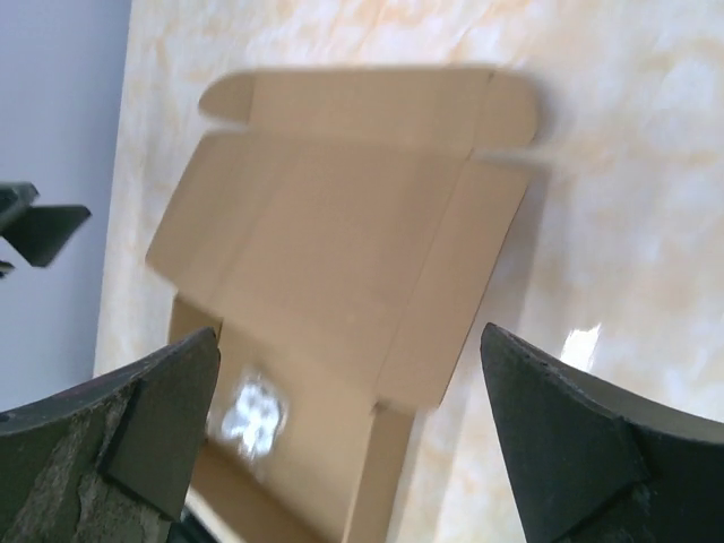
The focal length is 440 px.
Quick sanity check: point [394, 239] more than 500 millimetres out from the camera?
No.
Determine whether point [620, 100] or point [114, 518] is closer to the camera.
Point [114, 518].
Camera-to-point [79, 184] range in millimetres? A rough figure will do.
674 millimetres.
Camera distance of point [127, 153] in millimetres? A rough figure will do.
627 millimetres.
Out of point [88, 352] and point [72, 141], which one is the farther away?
Point [88, 352].
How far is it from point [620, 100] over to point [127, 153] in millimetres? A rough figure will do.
616 millimetres.
